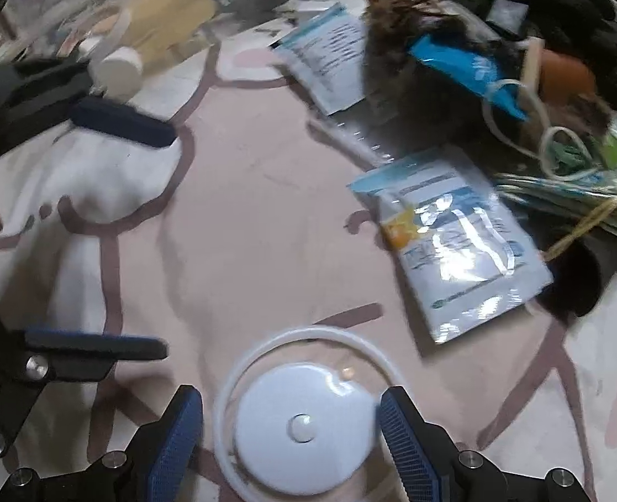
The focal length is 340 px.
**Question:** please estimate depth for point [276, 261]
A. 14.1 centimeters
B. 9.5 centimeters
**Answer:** A. 14.1 centimeters

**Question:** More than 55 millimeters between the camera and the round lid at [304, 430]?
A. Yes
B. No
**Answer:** A. Yes

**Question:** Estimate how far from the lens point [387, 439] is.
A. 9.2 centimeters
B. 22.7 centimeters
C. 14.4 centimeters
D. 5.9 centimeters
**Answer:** A. 9.2 centimeters

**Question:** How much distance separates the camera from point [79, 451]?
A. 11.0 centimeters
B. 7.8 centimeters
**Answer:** A. 11.0 centimeters

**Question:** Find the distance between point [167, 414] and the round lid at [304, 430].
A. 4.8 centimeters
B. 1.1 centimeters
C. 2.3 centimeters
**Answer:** A. 4.8 centimeters

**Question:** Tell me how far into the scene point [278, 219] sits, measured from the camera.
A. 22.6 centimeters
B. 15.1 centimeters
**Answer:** B. 15.1 centimeters

